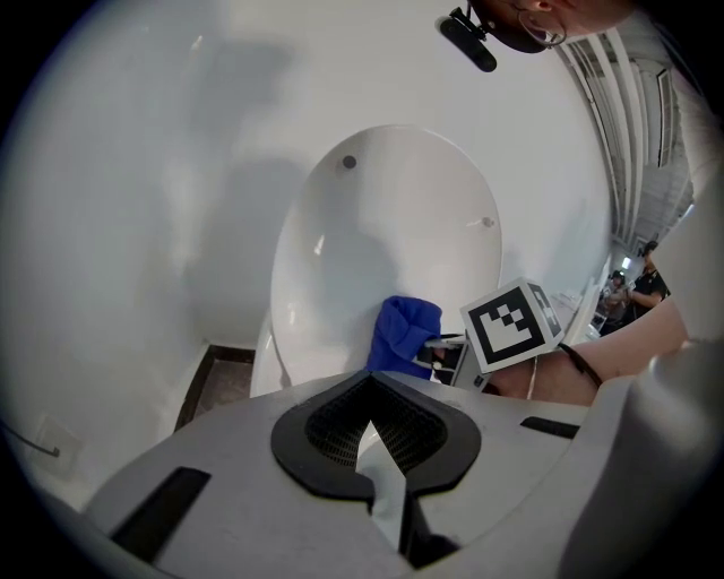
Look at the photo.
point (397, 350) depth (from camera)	22 centimetres
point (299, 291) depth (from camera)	22 centimetres
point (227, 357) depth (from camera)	60 centimetres
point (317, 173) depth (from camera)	17 centimetres
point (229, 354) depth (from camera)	60 centimetres
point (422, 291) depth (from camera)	30 centimetres
